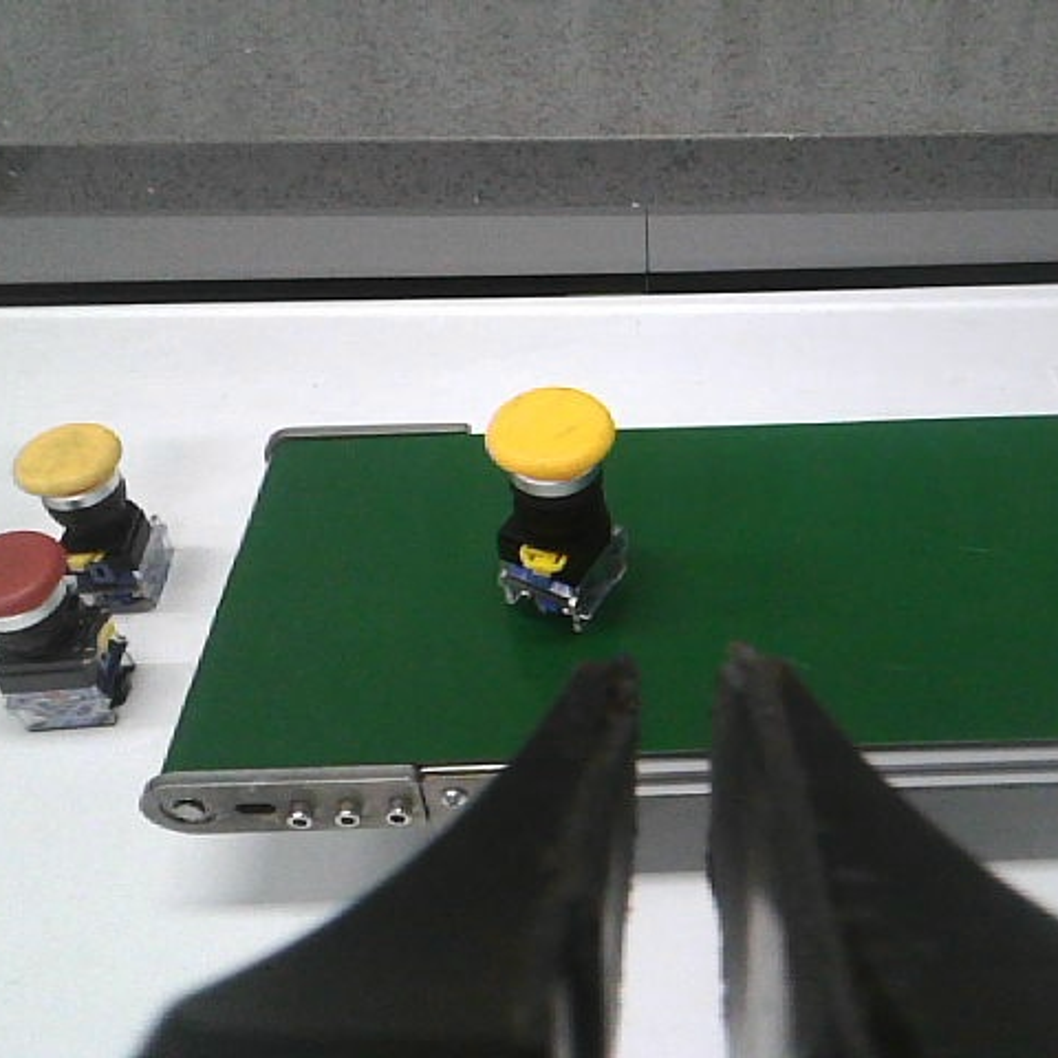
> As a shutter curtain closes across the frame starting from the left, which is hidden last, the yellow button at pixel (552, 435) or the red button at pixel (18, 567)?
the yellow button
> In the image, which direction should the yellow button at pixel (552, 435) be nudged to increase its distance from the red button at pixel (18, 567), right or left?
right
